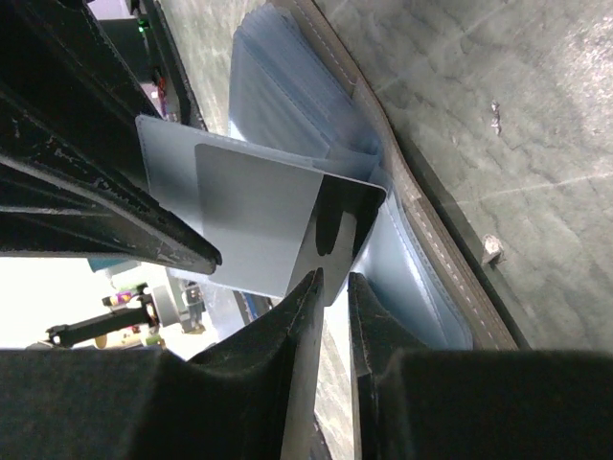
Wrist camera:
Range to the tabletop at [606, 144]?
The tabletop at [606, 144] sits about 0.062 metres away.
Give me the depth of the point at [199, 117].
Estimated at 0.369 metres.
Along the viewing direction, how far away is the point at [106, 331]?
I'd estimate 1.024 metres.
How far is the point at [65, 83] from me, looking through this camera?
That's 0.119 metres.
Which object has the greater depth, the point at [310, 231] or the point at [506, 314]?
Looks like the point at [310, 231].
Checking: how far is the point at [548, 321] from my camera right now?
The camera is 0.082 metres from the point at [548, 321].
What's the depth to the point at [269, 280]?
About 0.158 metres from the camera.
